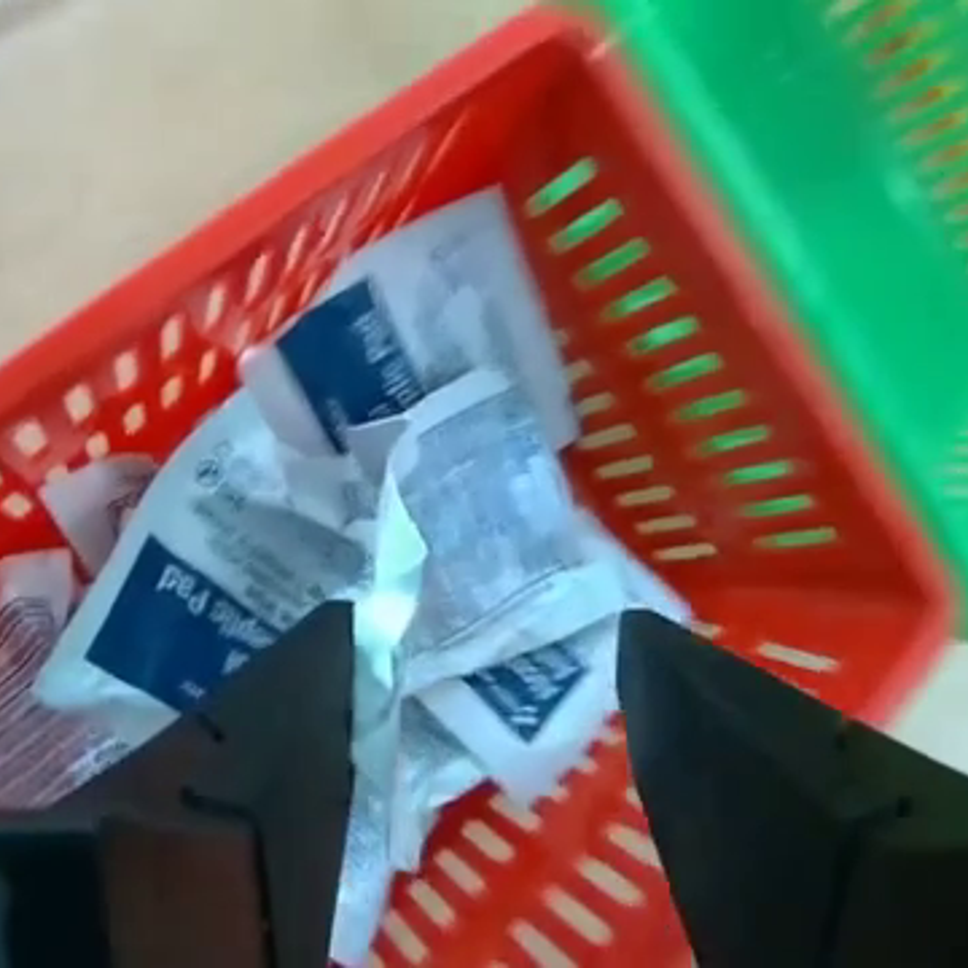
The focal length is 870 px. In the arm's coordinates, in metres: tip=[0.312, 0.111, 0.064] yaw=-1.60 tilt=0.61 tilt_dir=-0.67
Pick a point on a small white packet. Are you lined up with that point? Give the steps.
Small white packet: pixel (235, 555)
Spot straight below the gripper: (417, 637)
Offset right in the picture ≈ -0.028 m
Offset up in the picture ≈ 0.012 m
Picture right, in the arm's axes = (cos(yaw), sin(yaw)) = (cos(-1.60), sin(-1.60)) = (-0.029, -1.000)
Picture up, in the arm's axes = (-sin(yaw), cos(yaw)) = (1.000, -0.029)
Move = offset right × picture right + offset up × picture up = -0.028 × (-0.029, -1.000) + 0.012 × (1.000, -0.029) = (0.013, 0.028) m
New position = tip + move = (0.312, 0.111) + (0.013, 0.028) = (0.325, 0.139) m
Distance to move = √(0.013² + 0.028²) = 0.031 m
Lined up (within 0.02 m)? 0.031 ≥ 0.02, so no
